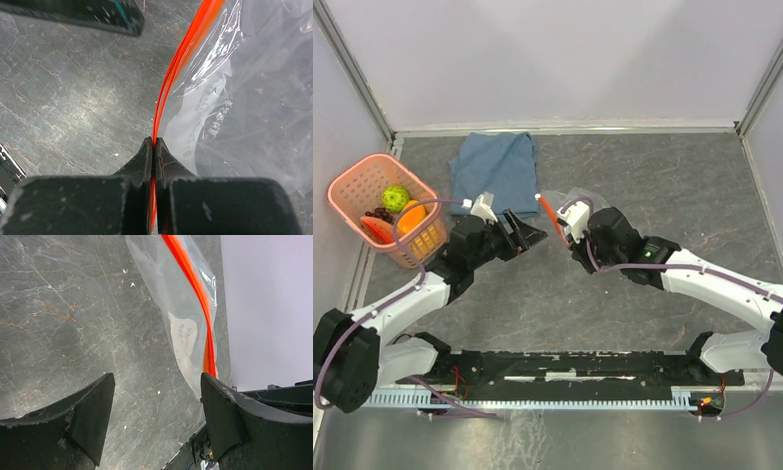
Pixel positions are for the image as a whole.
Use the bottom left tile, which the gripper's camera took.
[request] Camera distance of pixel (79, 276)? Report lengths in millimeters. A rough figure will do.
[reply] 242 millimeters.
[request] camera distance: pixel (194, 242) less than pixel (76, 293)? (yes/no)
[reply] No.
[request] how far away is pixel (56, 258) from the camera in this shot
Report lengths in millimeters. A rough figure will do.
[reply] 219 millimeters.
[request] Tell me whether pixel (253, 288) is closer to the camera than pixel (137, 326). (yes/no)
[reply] No.
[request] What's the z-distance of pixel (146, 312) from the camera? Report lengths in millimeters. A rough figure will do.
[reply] 346 millimeters.
